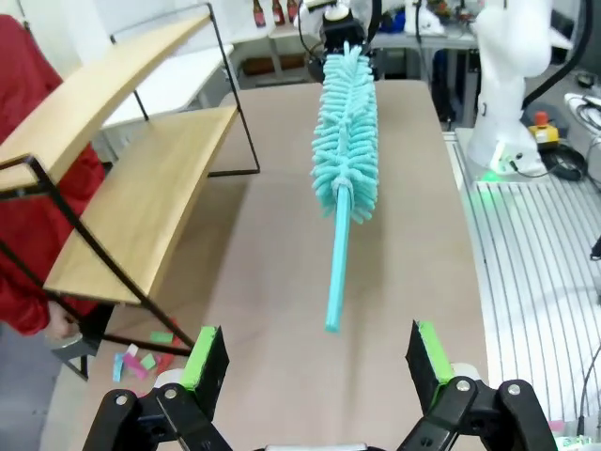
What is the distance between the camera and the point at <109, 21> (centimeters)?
Approx. 143 cm
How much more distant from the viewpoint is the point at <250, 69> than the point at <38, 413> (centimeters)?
Approx. 193 cm
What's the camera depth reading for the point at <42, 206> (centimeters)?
Approx. 53 cm
